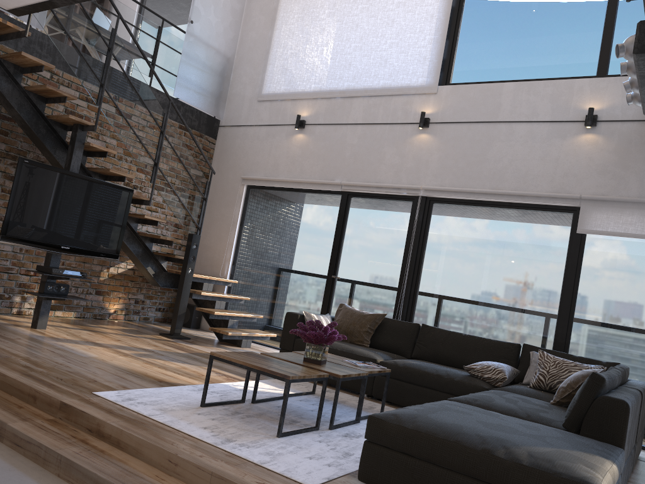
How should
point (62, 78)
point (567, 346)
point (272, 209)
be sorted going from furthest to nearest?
point (272, 209), point (62, 78), point (567, 346)

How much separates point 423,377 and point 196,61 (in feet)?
17.2

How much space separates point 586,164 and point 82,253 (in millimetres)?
4907

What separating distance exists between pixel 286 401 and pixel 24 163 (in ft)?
11.0

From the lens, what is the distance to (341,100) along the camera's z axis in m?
6.93

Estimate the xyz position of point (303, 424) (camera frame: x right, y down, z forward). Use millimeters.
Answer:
(-121, 1099, 3532)

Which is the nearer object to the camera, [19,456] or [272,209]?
[19,456]

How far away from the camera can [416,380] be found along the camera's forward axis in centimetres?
458

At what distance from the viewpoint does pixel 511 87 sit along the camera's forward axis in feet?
18.9

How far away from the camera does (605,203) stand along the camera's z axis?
202 inches

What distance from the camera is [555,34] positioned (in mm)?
5679

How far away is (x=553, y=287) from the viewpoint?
535cm

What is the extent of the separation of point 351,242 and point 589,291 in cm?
262

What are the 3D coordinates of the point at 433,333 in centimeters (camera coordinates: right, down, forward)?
(106, 79, 534)

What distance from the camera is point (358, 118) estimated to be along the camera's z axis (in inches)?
266

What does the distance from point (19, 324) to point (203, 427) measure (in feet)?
10.5

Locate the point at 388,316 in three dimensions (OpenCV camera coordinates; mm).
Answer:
(735, 738, 6238)

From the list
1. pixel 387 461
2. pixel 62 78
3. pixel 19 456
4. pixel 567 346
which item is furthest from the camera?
pixel 62 78

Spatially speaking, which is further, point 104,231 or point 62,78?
point 62,78

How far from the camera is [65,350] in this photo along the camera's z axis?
455 centimetres

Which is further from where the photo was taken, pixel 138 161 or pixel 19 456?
pixel 138 161

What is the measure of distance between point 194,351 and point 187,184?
6.43 ft

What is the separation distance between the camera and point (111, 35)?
17.7ft
